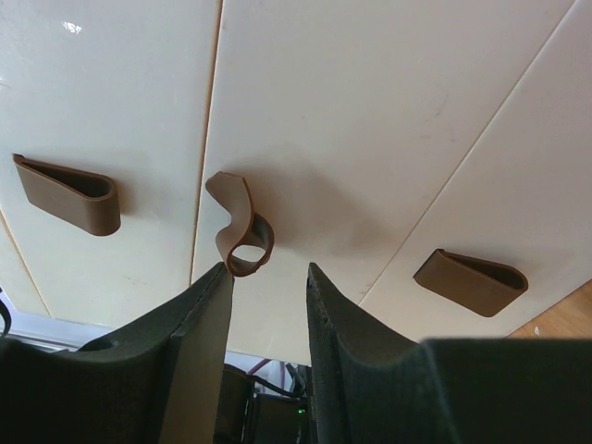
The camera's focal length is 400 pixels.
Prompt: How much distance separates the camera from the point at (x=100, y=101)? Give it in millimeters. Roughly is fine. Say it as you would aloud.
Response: one hundred twelve millimetres

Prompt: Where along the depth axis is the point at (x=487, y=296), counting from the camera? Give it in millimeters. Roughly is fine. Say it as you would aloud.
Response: one hundred fifty-five millimetres

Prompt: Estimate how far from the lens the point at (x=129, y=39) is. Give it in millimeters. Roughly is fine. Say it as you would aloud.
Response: ninety-eight millimetres

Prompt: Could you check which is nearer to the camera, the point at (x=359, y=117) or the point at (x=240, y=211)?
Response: the point at (x=359, y=117)

